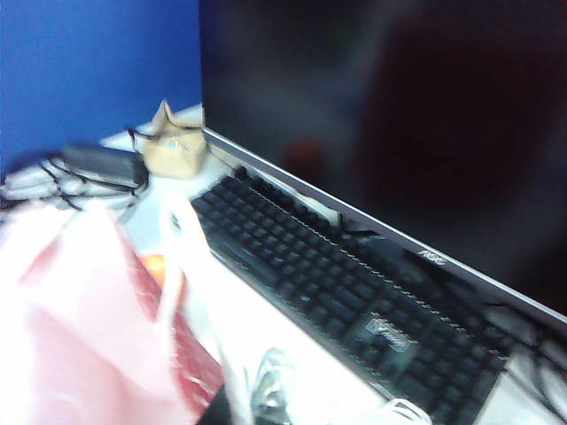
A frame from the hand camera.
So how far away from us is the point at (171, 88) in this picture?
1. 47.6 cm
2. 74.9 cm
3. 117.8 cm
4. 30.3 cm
2
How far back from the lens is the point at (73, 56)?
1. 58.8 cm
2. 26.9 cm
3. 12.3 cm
1
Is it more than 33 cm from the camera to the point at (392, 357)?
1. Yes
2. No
1
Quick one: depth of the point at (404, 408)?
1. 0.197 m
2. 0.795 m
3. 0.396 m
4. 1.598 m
3
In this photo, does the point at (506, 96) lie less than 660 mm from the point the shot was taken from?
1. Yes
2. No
1
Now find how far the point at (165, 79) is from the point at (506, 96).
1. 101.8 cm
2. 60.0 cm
2
